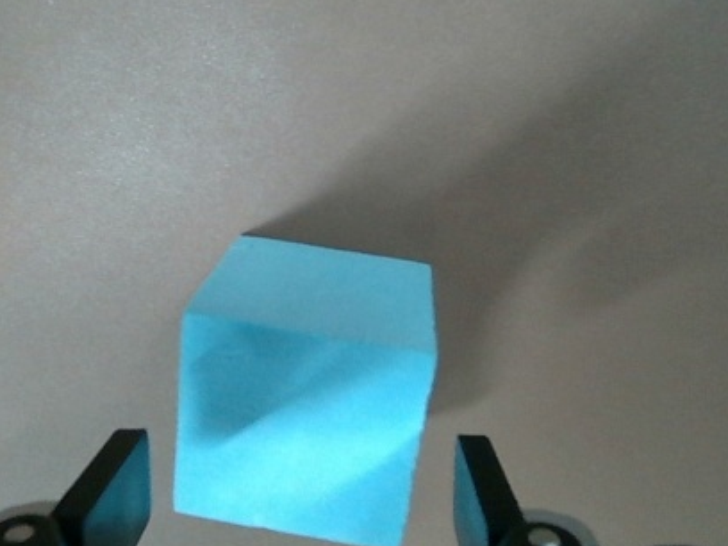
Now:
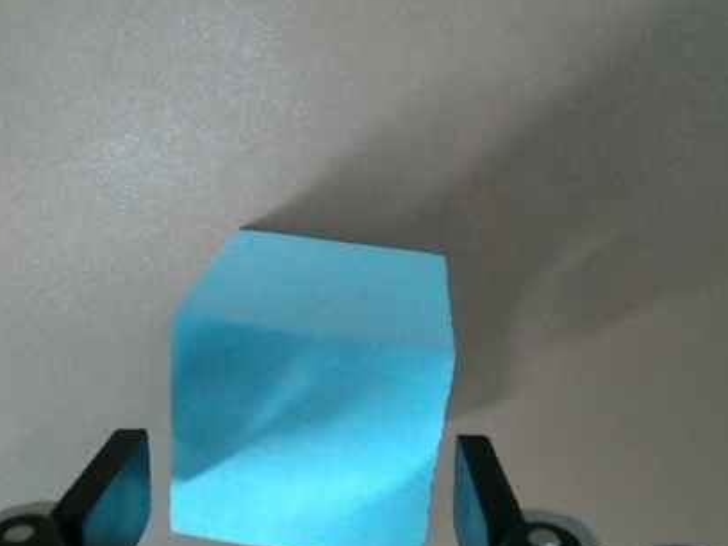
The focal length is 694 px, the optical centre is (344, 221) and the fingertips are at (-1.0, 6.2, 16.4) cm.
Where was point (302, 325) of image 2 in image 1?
[298, 326]
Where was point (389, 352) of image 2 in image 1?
[378, 351]
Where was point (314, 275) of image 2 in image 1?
[311, 280]
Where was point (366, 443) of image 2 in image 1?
[355, 433]
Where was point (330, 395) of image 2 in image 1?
[323, 390]
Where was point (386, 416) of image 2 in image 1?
[373, 409]
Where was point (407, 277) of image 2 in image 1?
[395, 283]
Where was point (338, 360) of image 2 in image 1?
[331, 358]
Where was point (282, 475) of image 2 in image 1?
[278, 462]
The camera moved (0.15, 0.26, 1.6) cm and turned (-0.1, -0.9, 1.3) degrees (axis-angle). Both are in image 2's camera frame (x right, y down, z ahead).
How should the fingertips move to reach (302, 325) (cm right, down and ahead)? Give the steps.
Match in image 1: (298, 326)
Lens distortion: small
Corrected for the turn = (298, 326) rotated by (0.1, 0.9, -1.3) degrees = (311, 326)
Disparity in x = 311 - 302 = 9 px, too small to triangulate
Depth by eye ~ 14.9 cm
Right of the camera = (x - centre x) * depth / focal length = (302 - 344) * 14.9 / 694 = -0.9 cm
Down from the camera = (y - centre y) * depth / focal length = (325 - 221) * 14.9 / 694 = 2.2 cm
From the fingertips = (right, down, depth) - fingertips = (-0.9, 2.2, 14.9) - (-1.0, 6.2, 16.4) = (0.1, -4.0, -1.5) cm
Between the fingers? no
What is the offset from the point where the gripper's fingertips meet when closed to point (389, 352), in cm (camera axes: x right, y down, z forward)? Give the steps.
Match in image 1: (378, 351)
Lens distortion: small
Corrected for the turn = (378, 351) rotated by (0.1, 0.9, -1.3) degrees = (392, 349)
Disparity in x = 392 - 389 = 3 px, too small to triangulate
Depth by eye ~ 14.5 cm
Right of the camera = (x - centre x) * depth / focal length = (389 - 344) * 14.5 / 694 = 0.9 cm
Down from the camera = (y - centre y) * depth / focal length = (352 - 221) * 14.5 / 694 = 2.7 cm
From the fingertips = (right, down, depth) - fingertips = (0.9, 2.7, 14.5) - (-1.0, 6.2, 16.4) = (1.9, -3.5, -1.9) cm
Between the fingers? no
